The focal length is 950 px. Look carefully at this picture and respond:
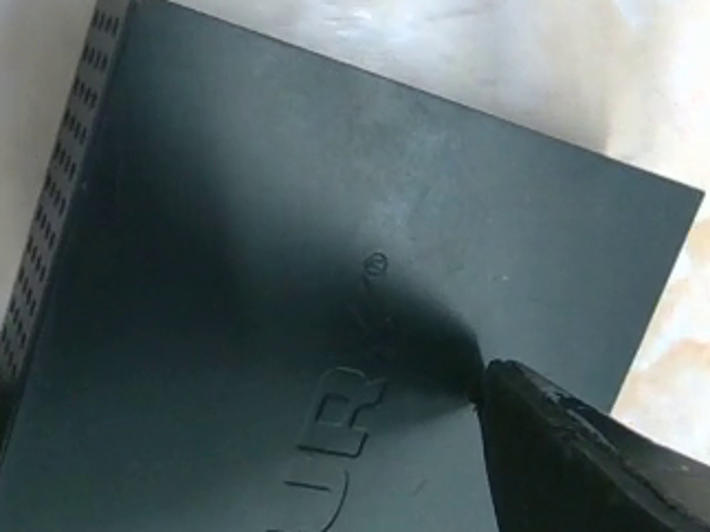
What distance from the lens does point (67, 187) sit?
12.5cm

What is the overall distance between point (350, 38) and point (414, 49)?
1.2 centimetres

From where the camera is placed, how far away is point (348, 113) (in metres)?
0.132

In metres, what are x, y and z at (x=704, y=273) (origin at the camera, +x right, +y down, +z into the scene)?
(0.070, 0.002, 0.203)

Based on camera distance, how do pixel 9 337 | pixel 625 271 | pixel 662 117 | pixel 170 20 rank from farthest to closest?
pixel 662 117 > pixel 625 271 > pixel 9 337 > pixel 170 20

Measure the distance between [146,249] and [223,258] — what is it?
11 millimetres

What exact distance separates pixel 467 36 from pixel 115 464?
92 mm

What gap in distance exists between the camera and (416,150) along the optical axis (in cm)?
13.8

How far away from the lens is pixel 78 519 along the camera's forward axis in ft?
0.435

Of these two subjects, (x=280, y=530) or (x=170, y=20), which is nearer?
(x=170, y=20)

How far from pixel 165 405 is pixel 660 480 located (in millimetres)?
66

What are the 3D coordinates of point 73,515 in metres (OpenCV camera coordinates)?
(-0.040, 0.036, 0.132)

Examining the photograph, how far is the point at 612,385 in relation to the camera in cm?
16.6

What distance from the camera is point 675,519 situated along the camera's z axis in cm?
9.1

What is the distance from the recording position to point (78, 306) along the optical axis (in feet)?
0.407

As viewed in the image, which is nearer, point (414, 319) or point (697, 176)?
point (414, 319)

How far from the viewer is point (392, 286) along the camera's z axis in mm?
143

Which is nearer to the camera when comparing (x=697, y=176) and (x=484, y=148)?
(x=484, y=148)

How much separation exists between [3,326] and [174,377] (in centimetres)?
3.2

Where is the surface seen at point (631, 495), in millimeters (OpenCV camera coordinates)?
(27, 23, 99)

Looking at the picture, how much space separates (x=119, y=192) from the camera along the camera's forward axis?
122 mm

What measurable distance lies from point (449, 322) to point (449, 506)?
32 mm

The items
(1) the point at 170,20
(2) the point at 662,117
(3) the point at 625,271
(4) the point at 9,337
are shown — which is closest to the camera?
(1) the point at 170,20
